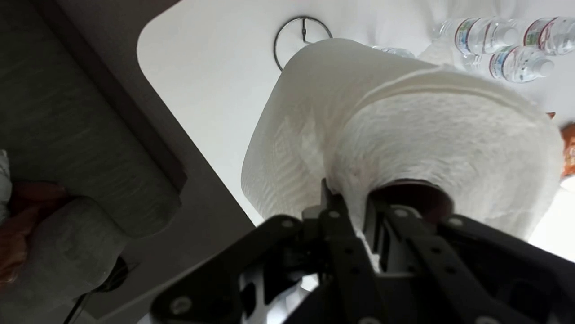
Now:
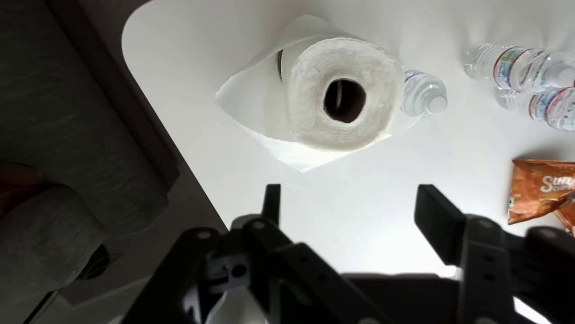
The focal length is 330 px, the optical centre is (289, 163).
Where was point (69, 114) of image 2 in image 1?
[84, 129]
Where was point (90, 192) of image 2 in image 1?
[110, 199]
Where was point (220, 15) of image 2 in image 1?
[220, 20]
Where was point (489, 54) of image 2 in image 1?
[451, 27]
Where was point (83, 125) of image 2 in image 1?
[98, 137]
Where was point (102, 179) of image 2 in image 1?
[120, 186]
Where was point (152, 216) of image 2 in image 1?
[169, 216]
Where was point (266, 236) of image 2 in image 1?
on the gripper
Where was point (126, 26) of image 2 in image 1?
[141, 38]
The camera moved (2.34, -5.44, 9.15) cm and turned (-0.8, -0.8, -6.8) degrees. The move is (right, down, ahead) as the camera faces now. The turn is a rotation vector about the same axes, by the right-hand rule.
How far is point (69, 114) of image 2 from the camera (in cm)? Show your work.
Match in image 1: (84, 129)
Lens distortion: small
Without the rotation = (84, 129) rotated by (0.8, 0.8, 6.8) degrees = (96, 101)
Shift in x = 96 - 69 = 27 px
Pixels from centre = 96 - 289 = -193 px
Depth = (focal length * move right - pixels from centre * move ahead) / shift = (330 * 2.34 - (-193) * 9.15) / 27 = (772.2 - (-1765.95)) / 27 = 2538.15 / 27 = 94.0 cm
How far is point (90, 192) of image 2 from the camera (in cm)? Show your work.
Match in image 1: (110, 199)
Lens distortion: small
Without the rotation = (110, 199) rotated by (0.8, 0.8, 6.8) degrees = (113, 173)
Shift in x = 113 - 90 = 23 px
Pixels from centre = 113 - 289 = -176 px
Depth = (focal length * move right - pixels from centre * move ahead) / shift = (330 * 2.34 - (-176) * 9.15) / 23 = (772.2 - (-1610.4)) / 23 = 2382.6 / 23 = 103.6 cm
